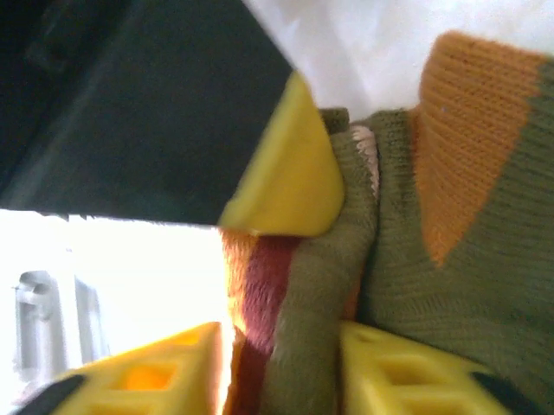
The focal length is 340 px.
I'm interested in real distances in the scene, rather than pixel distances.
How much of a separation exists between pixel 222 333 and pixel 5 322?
25.7 cm

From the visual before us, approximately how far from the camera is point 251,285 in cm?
8.1

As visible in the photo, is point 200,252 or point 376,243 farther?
point 200,252

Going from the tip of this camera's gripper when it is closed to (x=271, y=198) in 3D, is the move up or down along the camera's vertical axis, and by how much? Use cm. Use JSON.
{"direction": "up", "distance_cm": 3.8}

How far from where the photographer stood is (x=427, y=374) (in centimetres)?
7.0

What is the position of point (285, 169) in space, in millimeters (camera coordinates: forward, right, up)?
(69, 2, 9)

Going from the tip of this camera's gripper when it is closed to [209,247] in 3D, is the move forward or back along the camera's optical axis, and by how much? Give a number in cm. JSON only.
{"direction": "forward", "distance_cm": 5.7}

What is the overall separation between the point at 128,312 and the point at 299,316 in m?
0.15

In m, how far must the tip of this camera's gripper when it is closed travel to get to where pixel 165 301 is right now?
0.10

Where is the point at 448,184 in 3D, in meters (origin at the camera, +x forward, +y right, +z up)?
(0.071, 0.036, 0.006)

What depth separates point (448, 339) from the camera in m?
0.07

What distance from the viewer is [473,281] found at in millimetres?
71

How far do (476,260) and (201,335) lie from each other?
0.06 meters

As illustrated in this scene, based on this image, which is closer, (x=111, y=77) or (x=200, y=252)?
(x=111, y=77)

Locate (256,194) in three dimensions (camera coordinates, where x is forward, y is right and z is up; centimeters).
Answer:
(6.7, -0.4, 0.3)

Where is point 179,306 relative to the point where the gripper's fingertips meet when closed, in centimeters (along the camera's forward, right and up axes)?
(6.8, -4.7, -1.0)

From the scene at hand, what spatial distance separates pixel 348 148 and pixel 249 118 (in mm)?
29

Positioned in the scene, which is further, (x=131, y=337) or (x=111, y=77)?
(x=131, y=337)

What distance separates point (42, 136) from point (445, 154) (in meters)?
0.07

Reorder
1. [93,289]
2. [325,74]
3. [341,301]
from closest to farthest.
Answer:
[341,301], [325,74], [93,289]

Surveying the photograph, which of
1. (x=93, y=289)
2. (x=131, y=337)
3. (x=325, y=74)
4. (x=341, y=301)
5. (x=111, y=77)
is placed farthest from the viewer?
(x=93, y=289)

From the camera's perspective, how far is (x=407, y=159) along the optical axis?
0.265 feet

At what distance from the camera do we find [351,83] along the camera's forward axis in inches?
4.27

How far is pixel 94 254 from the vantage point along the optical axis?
23.5cm

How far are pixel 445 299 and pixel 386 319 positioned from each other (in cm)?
1.5

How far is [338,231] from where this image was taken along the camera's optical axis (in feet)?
0.27

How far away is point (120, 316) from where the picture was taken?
20.2 centimetres
